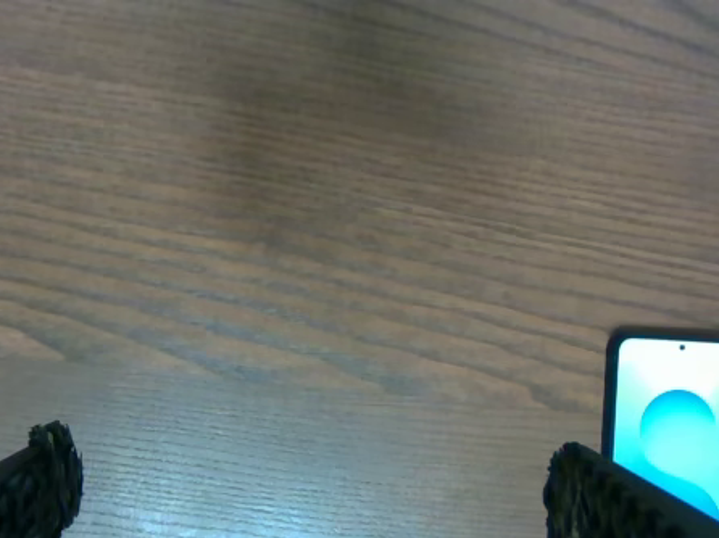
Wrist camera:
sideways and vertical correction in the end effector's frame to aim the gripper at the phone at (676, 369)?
Right by 0.193 m / down by 0.087 m.
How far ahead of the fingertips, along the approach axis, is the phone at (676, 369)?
0.159 m.
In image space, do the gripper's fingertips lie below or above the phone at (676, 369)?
Below.
